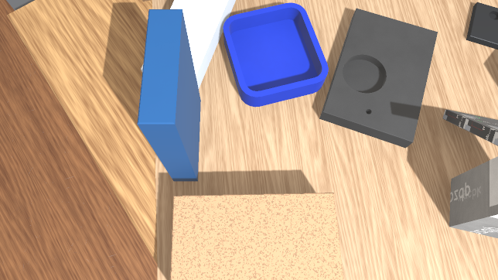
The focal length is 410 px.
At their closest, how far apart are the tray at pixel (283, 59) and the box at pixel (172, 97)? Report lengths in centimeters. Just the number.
4.1
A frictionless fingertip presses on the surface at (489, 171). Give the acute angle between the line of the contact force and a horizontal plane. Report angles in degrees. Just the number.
0
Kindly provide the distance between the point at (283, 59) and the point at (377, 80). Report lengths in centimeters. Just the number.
10.0
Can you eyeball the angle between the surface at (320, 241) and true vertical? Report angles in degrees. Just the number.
90
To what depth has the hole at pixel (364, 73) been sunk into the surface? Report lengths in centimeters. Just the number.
1.0
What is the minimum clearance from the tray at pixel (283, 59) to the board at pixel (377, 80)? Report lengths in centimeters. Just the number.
0.7
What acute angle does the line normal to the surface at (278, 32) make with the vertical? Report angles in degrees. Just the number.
0
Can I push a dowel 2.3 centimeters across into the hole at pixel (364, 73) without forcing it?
Yes
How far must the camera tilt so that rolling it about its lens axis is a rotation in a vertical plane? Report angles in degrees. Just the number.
71
